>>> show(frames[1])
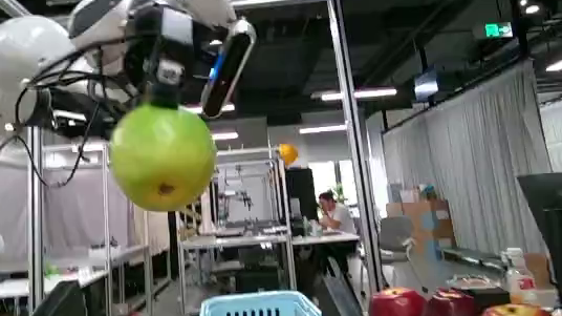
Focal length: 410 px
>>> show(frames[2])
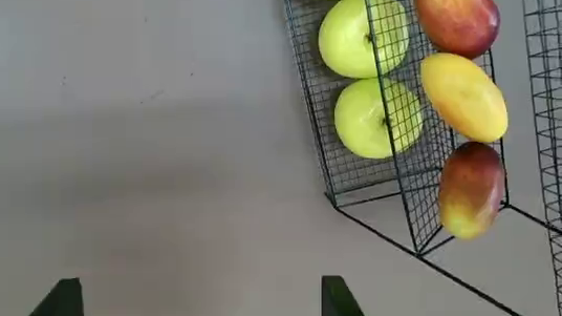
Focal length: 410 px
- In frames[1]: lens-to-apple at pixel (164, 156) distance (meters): 0.327
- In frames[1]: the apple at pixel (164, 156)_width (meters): 0.090
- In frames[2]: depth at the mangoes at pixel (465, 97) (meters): 0.386
